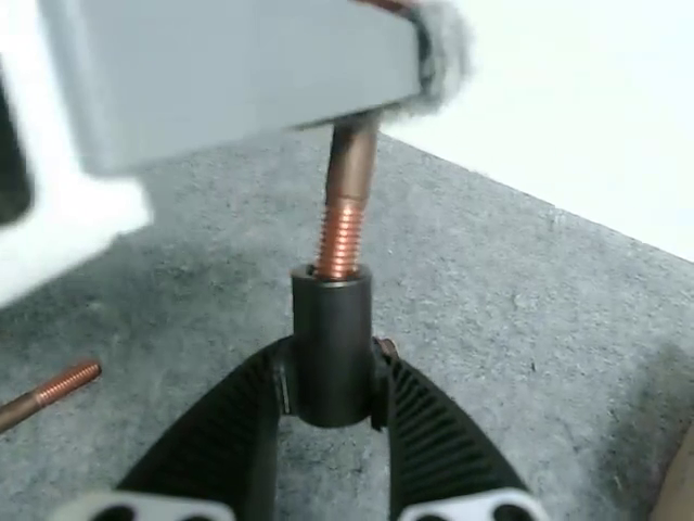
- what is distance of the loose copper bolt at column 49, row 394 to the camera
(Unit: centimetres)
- 22.1 centimetres
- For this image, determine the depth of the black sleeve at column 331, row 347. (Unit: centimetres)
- 11.2 centimetres
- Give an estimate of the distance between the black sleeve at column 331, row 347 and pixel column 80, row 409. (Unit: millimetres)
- 170 millimetres
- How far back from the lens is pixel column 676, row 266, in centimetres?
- 39.7 centimetres
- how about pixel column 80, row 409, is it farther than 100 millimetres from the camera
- yep
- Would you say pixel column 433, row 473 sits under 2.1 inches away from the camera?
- nope
